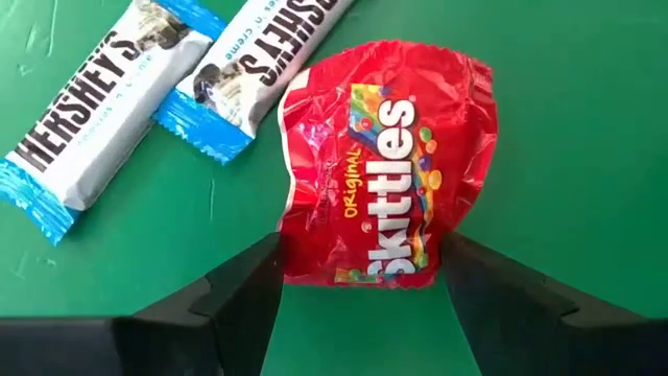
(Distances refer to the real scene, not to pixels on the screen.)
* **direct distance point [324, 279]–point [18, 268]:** 10 cm
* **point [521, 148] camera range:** 12 cm
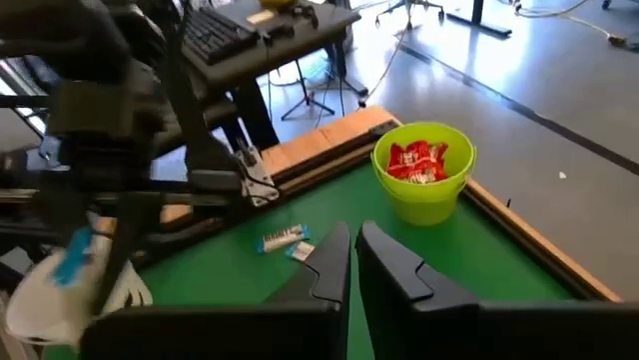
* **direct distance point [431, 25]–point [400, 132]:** 324 cm
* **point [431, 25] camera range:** 326 cm
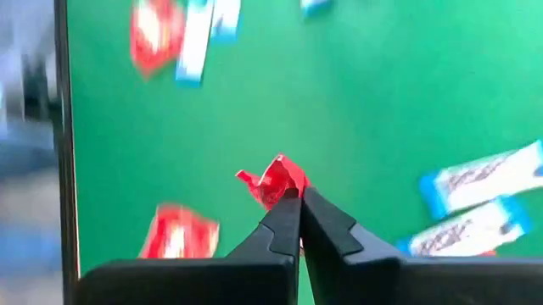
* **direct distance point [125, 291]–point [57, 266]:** 37 cm
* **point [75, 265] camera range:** 30 cm
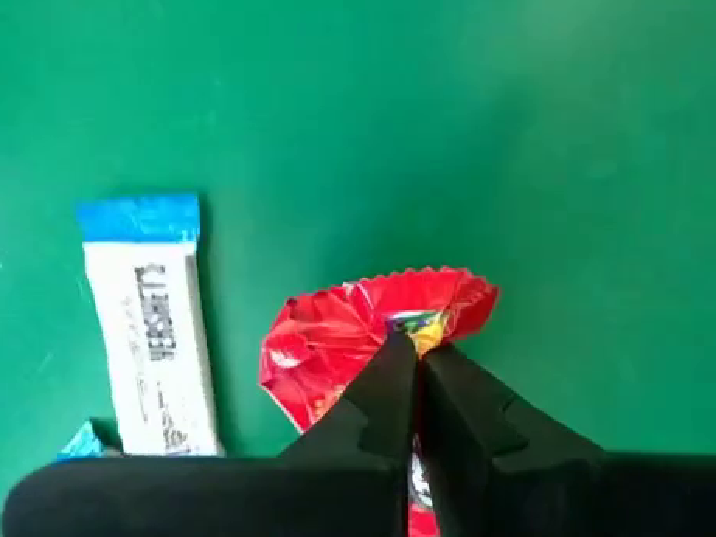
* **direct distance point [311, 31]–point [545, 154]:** 7 cm
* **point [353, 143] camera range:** 13 cm
